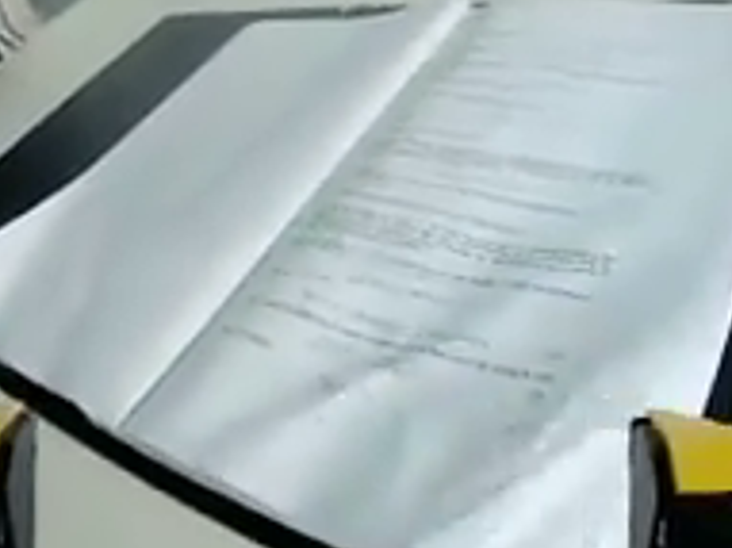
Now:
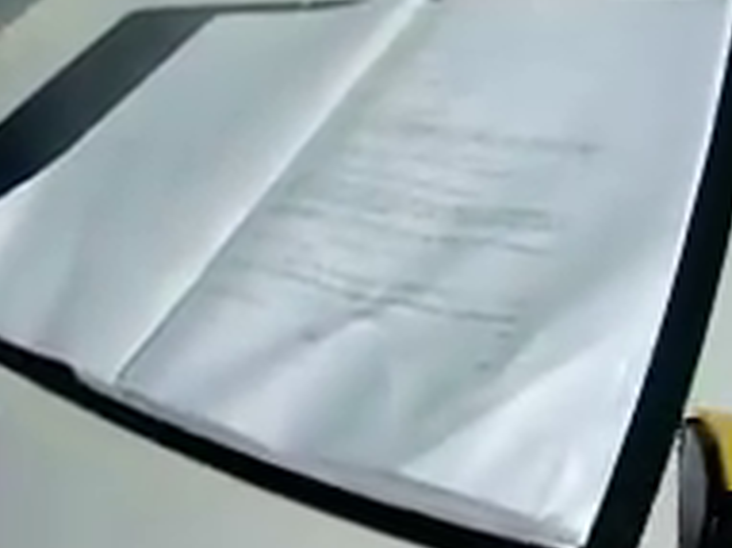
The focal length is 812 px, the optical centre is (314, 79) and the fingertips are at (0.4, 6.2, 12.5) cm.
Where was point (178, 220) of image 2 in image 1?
[198, 248]
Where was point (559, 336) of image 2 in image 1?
[598, 397]
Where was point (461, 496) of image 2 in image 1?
out of view
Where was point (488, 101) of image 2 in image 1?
[531, 124]
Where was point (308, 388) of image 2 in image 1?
[323, 446]
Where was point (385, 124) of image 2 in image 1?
[419, 148]
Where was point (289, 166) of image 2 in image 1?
[316, 192]
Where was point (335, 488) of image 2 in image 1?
out of view
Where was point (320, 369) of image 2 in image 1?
[336, 425]
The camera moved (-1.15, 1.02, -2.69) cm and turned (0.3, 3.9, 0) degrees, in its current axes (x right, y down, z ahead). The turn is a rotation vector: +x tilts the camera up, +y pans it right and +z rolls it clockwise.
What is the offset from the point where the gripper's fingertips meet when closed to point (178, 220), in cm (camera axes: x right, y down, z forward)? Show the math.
In image 1: (198, 248)
Lens distortion: small
Without the rotation = (198, 248) rotated by (-0.3, -3.9, 0) degrees = (141, 255)
Parallax in x = 141 − 178 = -37 px
Pixels from centre = 141 − 314 = -173 px
Depth = (focal length × move right − pixels from centre × move ahead) ÷ parallax = (812 × (-1.15) − (-173) × (-2.69)) ÷ (-37) = (-933.8 − 465.37) ÷ (-37) = -1399.17 ÷ (-37) = 37.8 cm
Right of the camera ≈ -6.5 cm
Down from the camera ≈ 6.7 cm
Offset = (right, down, depth) − fingertips = (-6.5, 6.7, 37.8) − (0.4, 6.2, 12.5) = (-6.9, 0.5, 25.3) cm
Between the fingers? no
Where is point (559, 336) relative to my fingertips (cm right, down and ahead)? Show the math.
In image 1: (598, 397)
Lens distortion: too large to triangulate
Depth by eye ≈ 24.3 cm
Right of the camera ≈ 7.9 cm
Down from the camera ≈ 8.3 cm
Offset = (right, down, depth) − fingertips = (7.9, 8.3, 24.3) − (0.4, 6.2, 12.5) = (7.5, 2.1, 11.8) cm
Between the fingers? no
